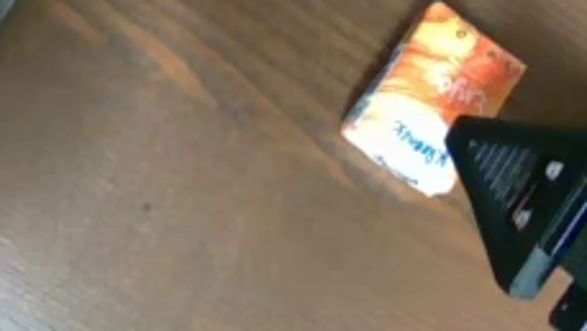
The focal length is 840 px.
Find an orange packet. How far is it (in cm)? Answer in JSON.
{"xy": [452, 73], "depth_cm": 37.4}
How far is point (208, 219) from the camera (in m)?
0.38
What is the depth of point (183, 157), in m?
0.38
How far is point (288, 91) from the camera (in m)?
0.39
